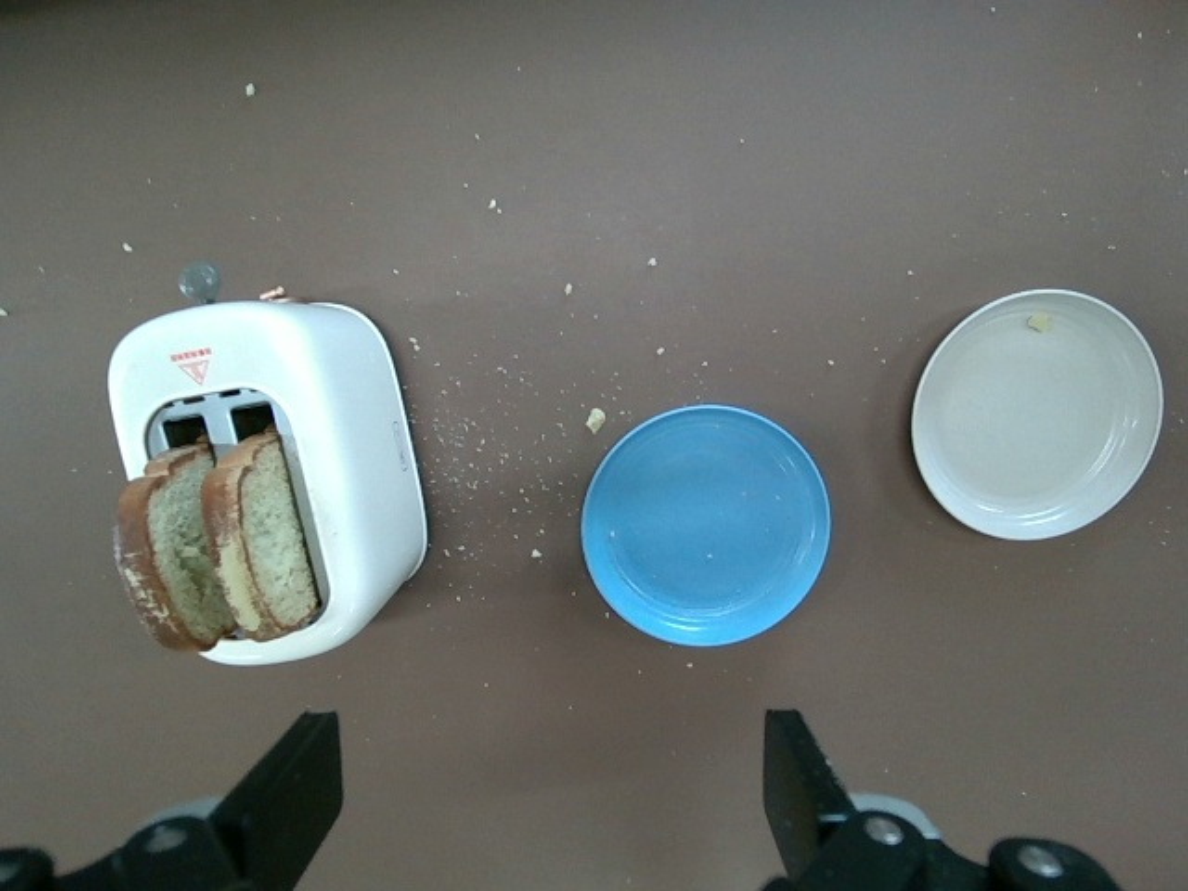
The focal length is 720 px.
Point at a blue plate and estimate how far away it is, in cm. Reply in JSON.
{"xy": [708, 505], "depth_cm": 58.9}
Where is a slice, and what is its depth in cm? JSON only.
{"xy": [249, 509], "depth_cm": 37.6}
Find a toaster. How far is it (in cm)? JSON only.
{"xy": [225, 372], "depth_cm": 41.5}
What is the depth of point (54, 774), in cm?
63.3
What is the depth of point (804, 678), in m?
0.619
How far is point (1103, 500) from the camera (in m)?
0.578
